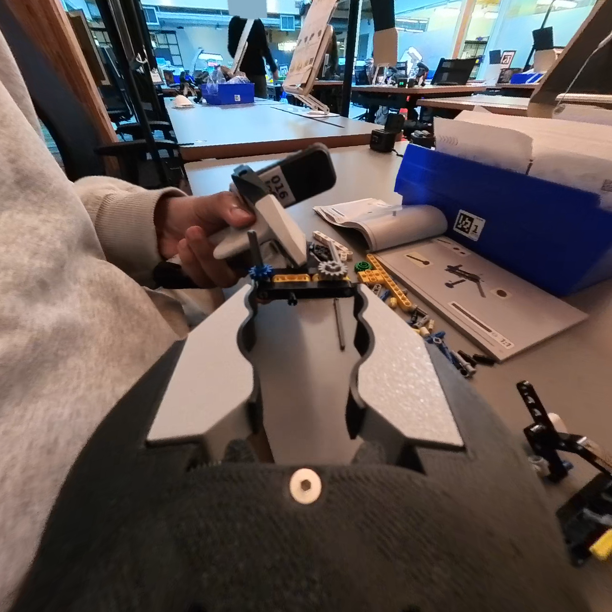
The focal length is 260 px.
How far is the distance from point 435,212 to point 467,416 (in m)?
0.368

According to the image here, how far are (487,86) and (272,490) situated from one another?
460.3 centimetres

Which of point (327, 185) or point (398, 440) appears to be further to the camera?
point (327, 185)

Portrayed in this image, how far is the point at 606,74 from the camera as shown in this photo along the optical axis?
33.5 centimetres

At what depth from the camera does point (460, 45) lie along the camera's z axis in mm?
4761

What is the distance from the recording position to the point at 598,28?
13.74 inches

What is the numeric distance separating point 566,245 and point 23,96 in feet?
1.554

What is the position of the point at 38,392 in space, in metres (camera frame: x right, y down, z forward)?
(-0.139, 0.045, 0.136)

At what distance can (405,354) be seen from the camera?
8.6 centimetres

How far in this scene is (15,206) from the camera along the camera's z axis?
15.7 centimetres

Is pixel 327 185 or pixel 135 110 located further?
pixel 135 110

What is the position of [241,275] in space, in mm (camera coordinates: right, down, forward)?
(-59, -28, 242)

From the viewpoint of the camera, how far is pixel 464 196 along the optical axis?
0.335 m

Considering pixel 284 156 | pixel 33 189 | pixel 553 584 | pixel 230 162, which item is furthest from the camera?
pixel 284 156

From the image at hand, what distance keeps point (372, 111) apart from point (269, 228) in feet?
12.264

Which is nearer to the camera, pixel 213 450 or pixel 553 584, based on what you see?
pixel 553 584

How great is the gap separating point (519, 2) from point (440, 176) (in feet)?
22.549

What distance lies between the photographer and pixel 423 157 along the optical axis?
37.2 centimetres

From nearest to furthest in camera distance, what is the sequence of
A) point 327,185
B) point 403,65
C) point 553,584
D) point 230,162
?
1. point 553,584
2. point 327,185
3. point 230,162
4. point 403,65

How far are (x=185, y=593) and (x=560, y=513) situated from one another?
18.5 cm

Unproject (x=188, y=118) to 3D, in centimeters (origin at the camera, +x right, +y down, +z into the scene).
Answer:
(-51.9, -83.2, 116.1)

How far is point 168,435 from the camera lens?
0.206 ft

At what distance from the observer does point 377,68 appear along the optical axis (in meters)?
2.416
